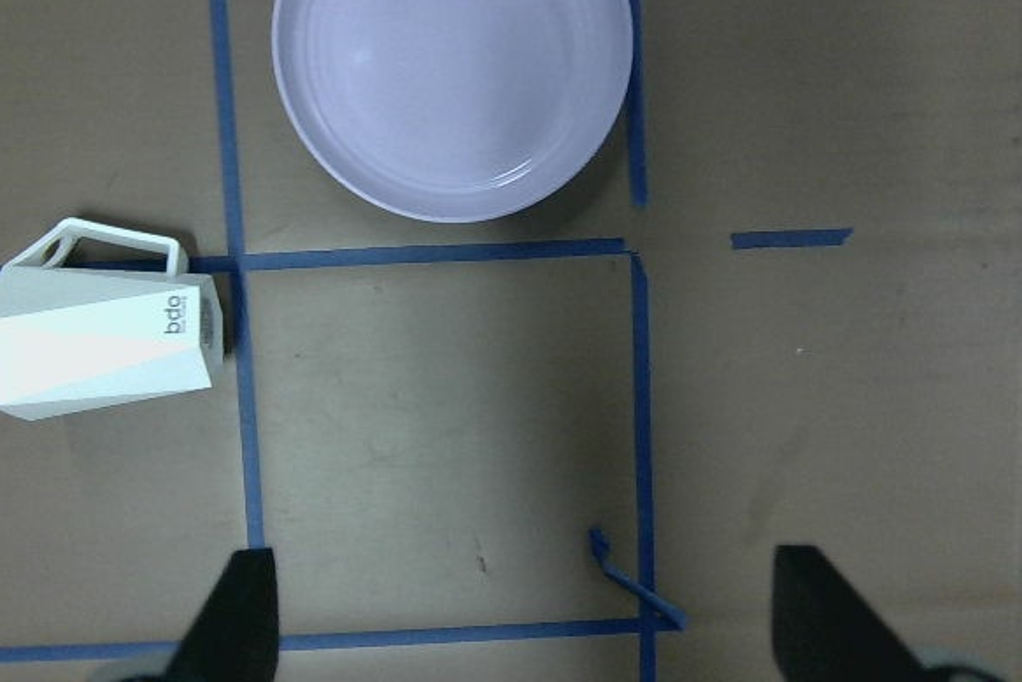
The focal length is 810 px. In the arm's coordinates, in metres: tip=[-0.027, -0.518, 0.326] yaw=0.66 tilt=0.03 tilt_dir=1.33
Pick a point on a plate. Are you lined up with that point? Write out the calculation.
Plate: at (451, 32)
Going straight down, the gripper lands at: (474, 311)
Error right in the picture: about -0.012 m
Error up in the picture: about 0.165 m
Picture right, in the arm's axes = (cos(yaw), sin(yaw)) = (cos(0.66), sin(0.66)) = (0.790, 0.613)
Picture up, in the arm's axes = (-sin(yaw), cos(yaw)) = (-0.613, 0.790)
Move = error right * picture right + error up * picture up = -0.012 * (0.790, 0.613) + 0.165 * (-0.613, 0.790) = (-0.111, 0.123) m
Target = tip + move = (-0.027, -0.518) + (-0.111, 0.123) = (-0.138, -0.395) m
Length of the move = sqrt((-0.111)^2 + 0.123^2) = 0.166 m
Lined up (within 0.02 m)? 0.166 >= 0.02, so no
